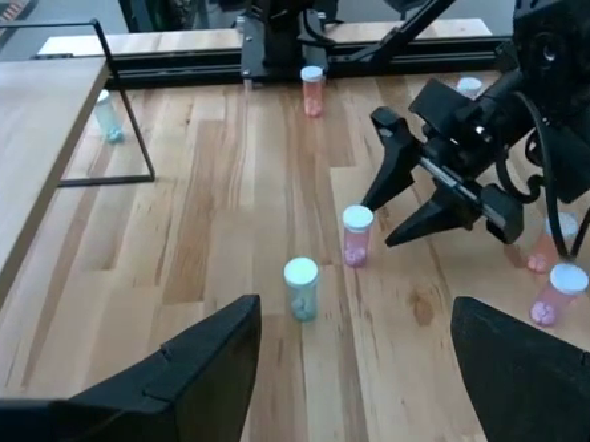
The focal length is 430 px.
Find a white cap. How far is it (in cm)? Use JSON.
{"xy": [569, 278], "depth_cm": 33.1}
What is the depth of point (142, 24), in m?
1.624
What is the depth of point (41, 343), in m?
0.363
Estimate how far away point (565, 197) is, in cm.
34.3
